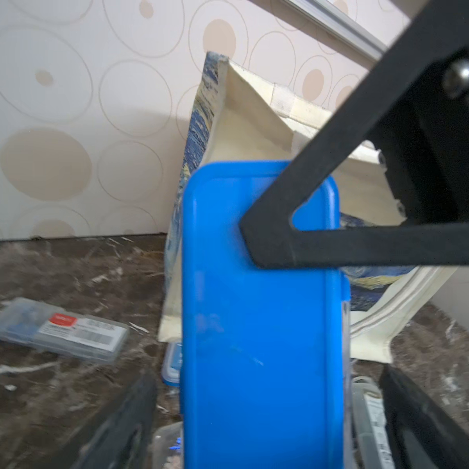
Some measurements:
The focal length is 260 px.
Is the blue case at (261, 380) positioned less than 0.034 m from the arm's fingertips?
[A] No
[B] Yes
[B]
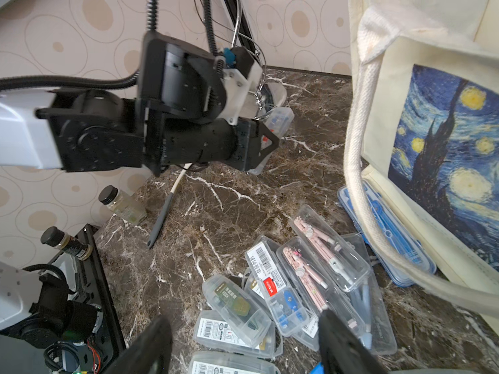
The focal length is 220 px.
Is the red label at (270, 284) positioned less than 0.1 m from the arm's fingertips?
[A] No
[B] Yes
[A]
